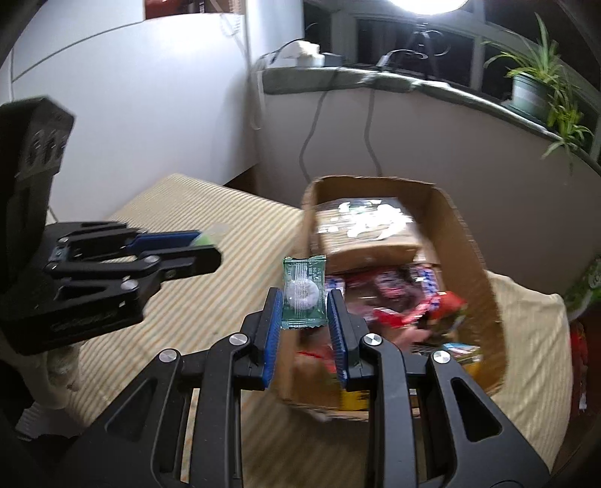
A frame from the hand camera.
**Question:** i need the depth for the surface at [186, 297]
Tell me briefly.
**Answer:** Around 9 inches.

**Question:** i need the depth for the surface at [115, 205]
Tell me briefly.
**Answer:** Around 15 inches.

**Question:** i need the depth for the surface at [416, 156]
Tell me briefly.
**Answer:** Around 19 inches.

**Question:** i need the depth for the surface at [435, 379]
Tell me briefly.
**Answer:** Around 2 inches.

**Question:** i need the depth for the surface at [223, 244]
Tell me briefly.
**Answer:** Around 11 inches.

